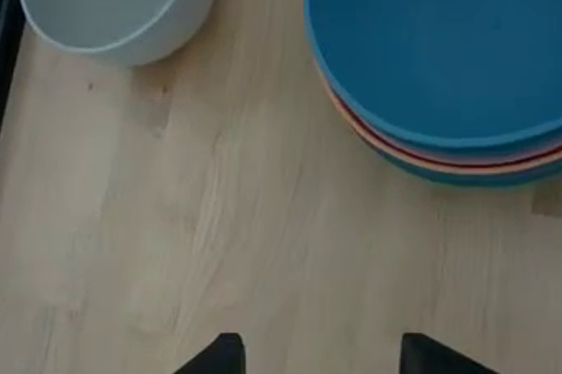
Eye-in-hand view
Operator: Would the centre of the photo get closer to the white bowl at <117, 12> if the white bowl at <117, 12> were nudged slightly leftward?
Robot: no
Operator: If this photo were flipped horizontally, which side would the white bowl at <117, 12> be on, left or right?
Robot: right
